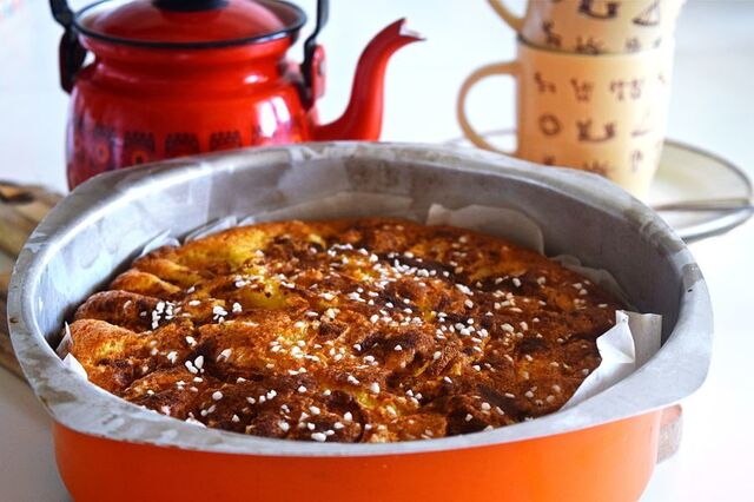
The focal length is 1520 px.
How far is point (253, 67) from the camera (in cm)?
76.4
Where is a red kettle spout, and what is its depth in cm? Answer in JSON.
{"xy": [368, 87], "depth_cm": 78.4}
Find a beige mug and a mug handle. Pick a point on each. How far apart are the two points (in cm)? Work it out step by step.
Beige mug: pixel (587, 110), depth ≈ 80.6 cm
Mug handle: pixel (464, 93), depth ≈ 86.0 cm
Gap in the image plane ≈ 6.4 cm
Depth gap = 86.0 − 80.6 = 5.4 cm
Distance = √(gap in the image plane² + depth gap²) = √(6.4² + 5.4²) = 8.4 cm
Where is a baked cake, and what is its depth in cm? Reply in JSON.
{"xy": [343, 331], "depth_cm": 65.8}
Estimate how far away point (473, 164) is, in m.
0.745
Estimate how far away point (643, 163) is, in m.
0.824
